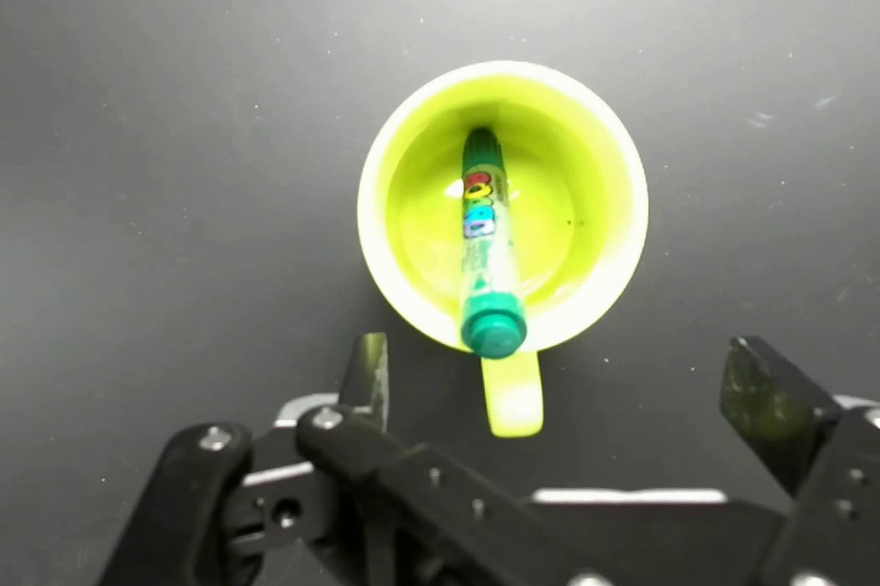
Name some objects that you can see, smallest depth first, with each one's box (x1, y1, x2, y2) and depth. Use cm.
- green marker: [461, 128, 527, 359], 17.6 cm
- yellow-green mug: [357, 61, 648, 437], 25.9 cm

